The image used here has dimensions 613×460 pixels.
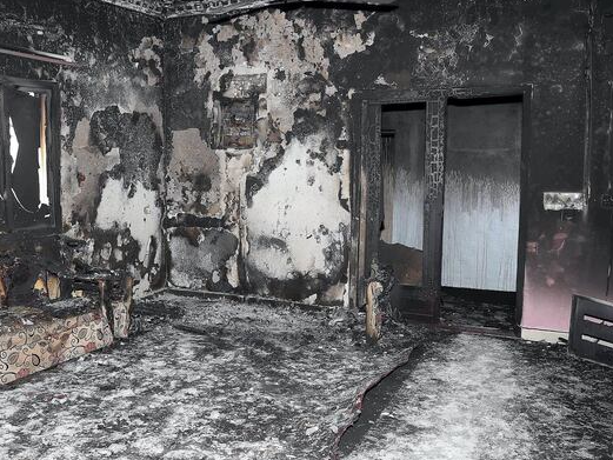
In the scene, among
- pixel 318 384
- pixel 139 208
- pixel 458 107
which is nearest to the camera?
pixel 318 384

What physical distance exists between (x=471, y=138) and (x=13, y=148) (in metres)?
5.87

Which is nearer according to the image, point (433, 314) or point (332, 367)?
point (332, 367)

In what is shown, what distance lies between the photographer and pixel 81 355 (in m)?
4.94

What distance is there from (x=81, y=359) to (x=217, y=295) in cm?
265

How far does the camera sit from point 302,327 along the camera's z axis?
626 cm

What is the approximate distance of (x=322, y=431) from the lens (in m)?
3.75

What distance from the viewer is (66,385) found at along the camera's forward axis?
4.34 m

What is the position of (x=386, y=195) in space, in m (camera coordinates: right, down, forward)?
(1.13, -0.49, 8.72)

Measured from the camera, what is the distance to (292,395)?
437 cm

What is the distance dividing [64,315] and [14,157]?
5.56 ft

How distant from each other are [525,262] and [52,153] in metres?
4.76

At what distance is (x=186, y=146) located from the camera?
7.47 meters

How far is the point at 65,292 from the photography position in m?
5.50

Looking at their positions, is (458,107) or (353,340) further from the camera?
(458,107)

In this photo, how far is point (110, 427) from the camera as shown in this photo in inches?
145

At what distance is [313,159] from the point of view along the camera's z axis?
6775mm

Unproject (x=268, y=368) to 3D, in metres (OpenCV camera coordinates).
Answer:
(-0.31, 1.15, 4.94)

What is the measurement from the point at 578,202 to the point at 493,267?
266 cm

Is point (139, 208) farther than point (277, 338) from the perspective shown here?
Yes

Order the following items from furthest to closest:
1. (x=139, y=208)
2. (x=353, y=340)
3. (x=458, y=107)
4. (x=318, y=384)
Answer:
1. (x=458, y=107)
2. (x=139, y=208)
3. (x=353, y=340)
4. (x=318, y=384)

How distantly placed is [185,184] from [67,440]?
4.41 metres

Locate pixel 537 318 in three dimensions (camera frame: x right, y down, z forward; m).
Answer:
(2.20, 0.85, 5.96)
